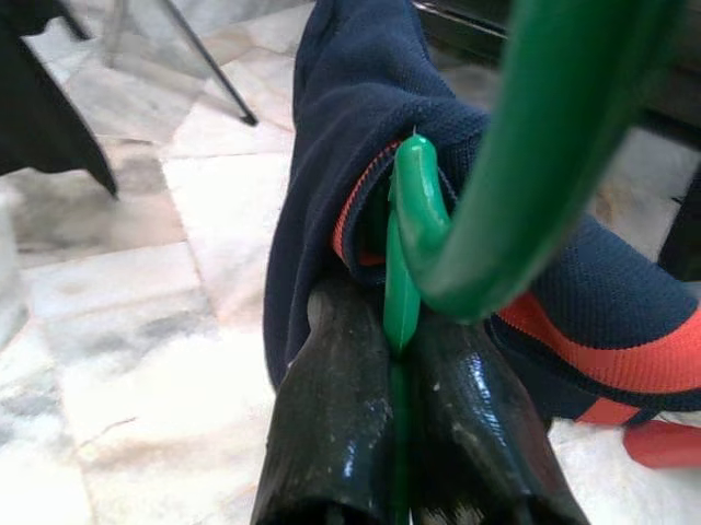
Input: At what distance from the camera does point column 79, row 423 appear?
Output: approximately 71.6cm
Input: From the camera, how far is point column 422, row 43?
Output: approximately 15.0cm
Input: In this picture, how far from the camera is point column 394, row 41?
Output: approximately 13.4cm
Input: What distance is there between point column 422, row 43 and point column 79, row 423?
Output: approximately 80.8cm
Input: Judge whether point column 452, row 359 lies more than 3cm away from the camera. Answer yes or no.
Output: yes
